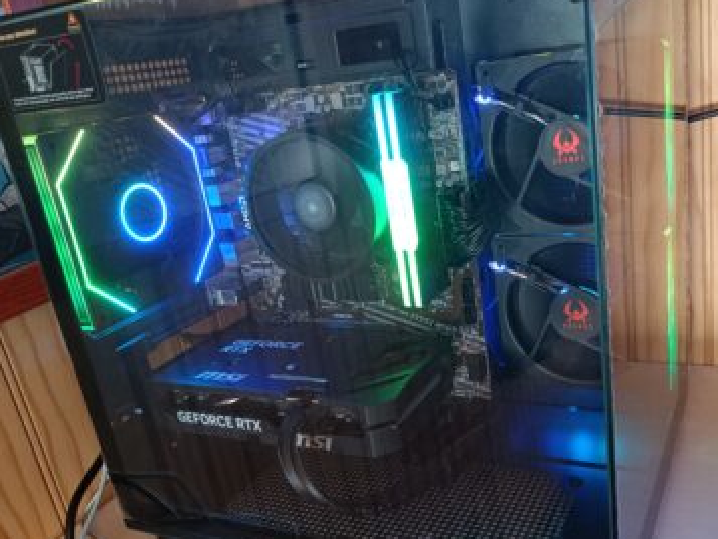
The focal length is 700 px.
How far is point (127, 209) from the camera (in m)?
0.45
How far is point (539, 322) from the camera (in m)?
0.50
